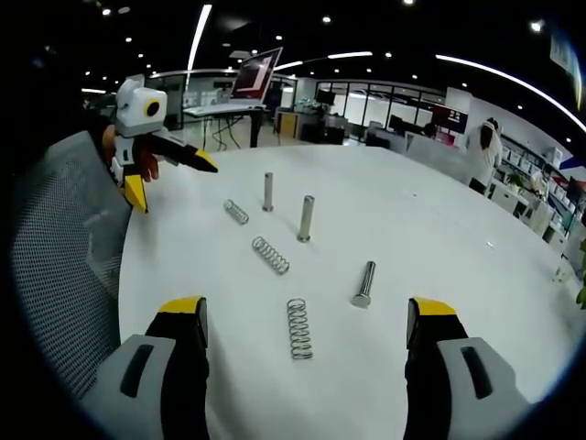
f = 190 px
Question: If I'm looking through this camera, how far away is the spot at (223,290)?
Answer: Looks like 164 mm.

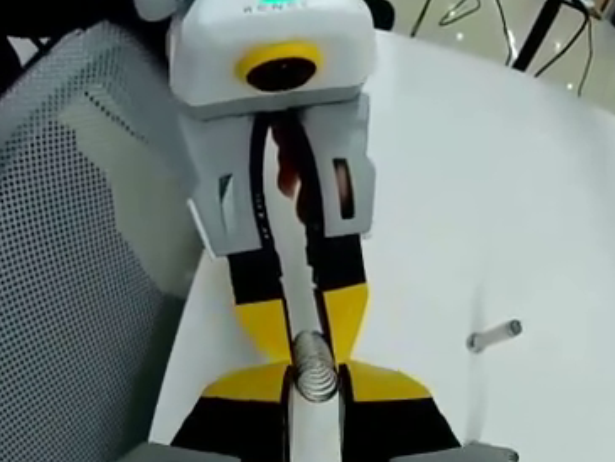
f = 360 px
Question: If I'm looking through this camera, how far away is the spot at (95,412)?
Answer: Looks like 201 mm.

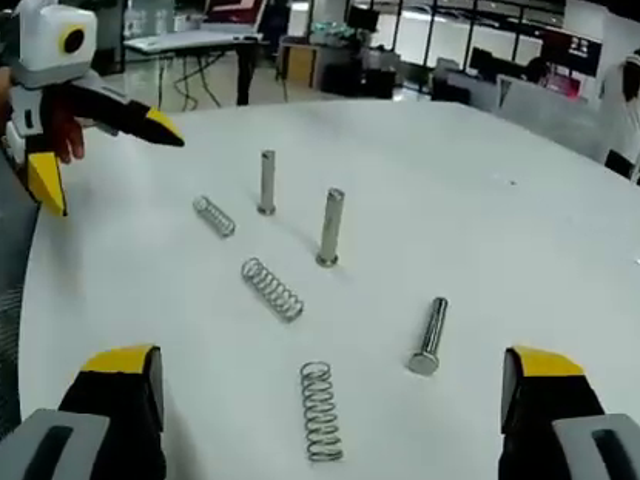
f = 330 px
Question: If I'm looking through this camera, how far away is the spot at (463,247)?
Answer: Looks like 283 mm.

